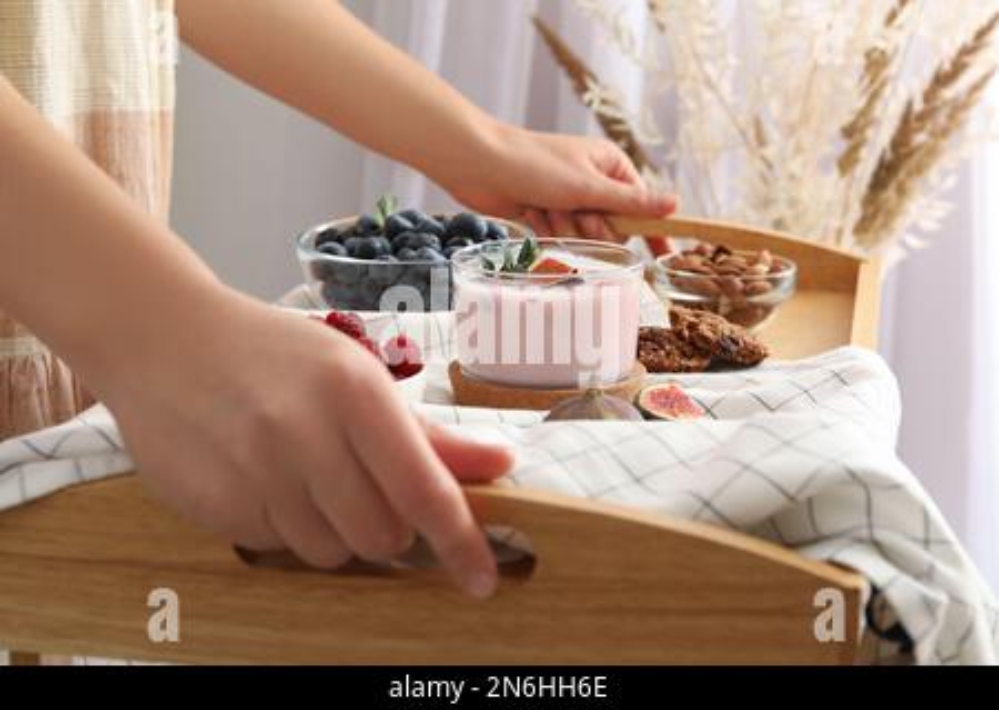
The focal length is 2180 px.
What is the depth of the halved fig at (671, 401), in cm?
93.7
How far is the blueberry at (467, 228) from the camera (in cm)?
112.8
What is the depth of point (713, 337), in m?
1.04
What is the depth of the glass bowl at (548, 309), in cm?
97.5
